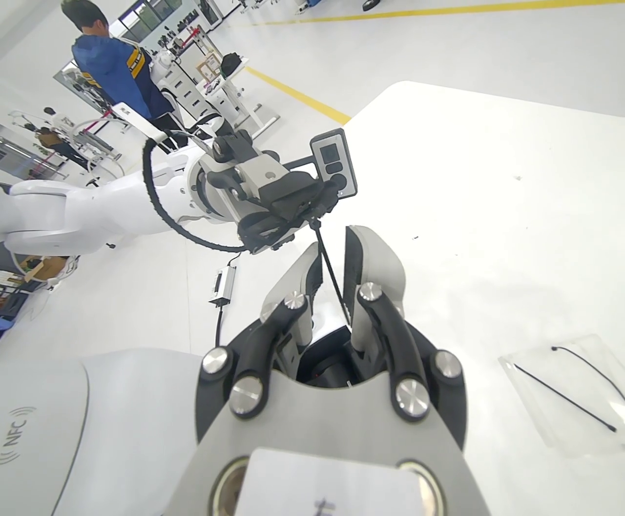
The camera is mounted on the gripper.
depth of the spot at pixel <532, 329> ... 29 cm.
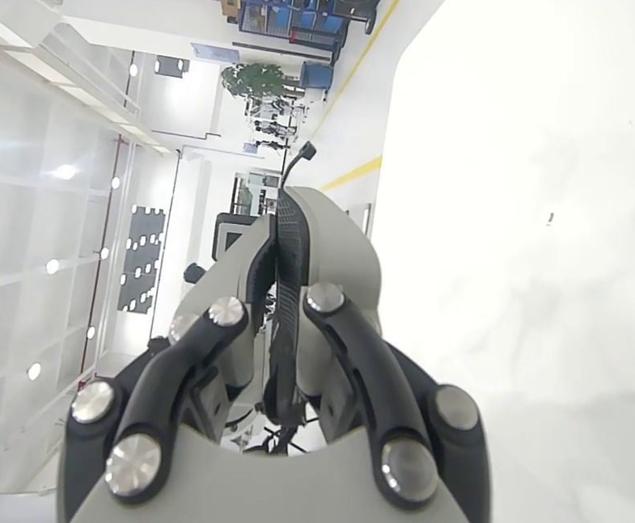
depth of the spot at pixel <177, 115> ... 702 cm.
